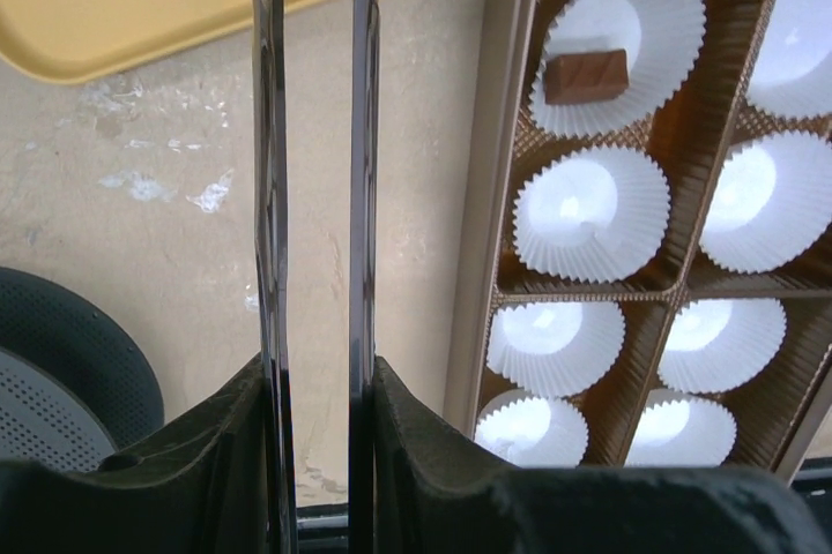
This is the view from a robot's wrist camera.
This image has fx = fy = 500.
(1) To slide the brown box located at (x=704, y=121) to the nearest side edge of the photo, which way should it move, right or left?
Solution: right
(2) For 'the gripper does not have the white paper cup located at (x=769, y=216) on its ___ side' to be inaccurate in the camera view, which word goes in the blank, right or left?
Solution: right
